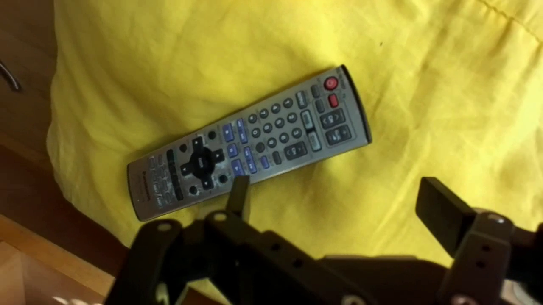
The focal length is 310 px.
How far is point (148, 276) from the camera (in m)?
0.085
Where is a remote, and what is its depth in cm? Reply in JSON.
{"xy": [302, 126], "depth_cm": 19.4}
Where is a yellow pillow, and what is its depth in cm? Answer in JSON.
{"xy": [168, 62], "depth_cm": 19.3}
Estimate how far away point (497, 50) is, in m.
0.206
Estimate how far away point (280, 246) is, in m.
0.091
